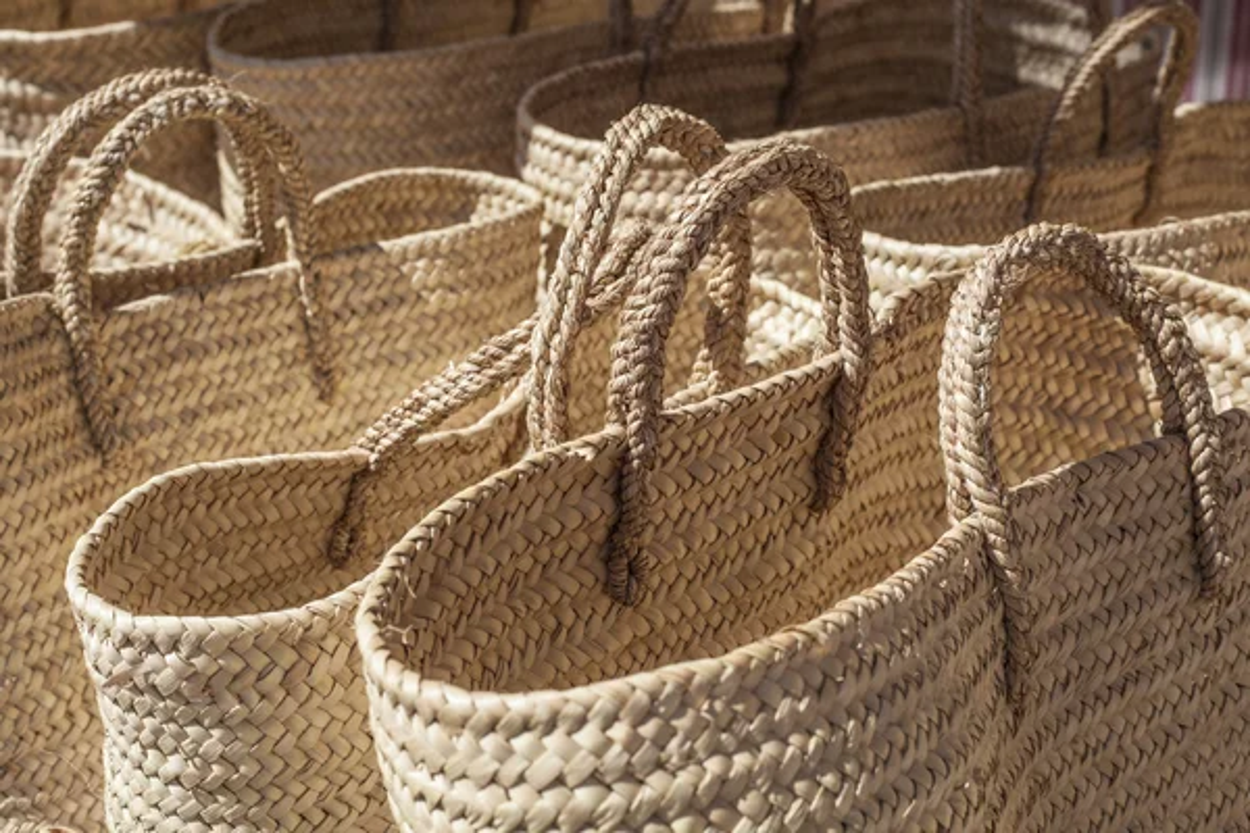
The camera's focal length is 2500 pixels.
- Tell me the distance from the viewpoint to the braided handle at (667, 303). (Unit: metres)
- 1.005 metres.
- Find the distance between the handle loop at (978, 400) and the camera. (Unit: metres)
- 0.995 metres.
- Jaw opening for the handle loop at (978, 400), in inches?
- 4.3 inches.
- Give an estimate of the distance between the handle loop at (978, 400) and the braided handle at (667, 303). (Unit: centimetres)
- 13.0 centimetres.
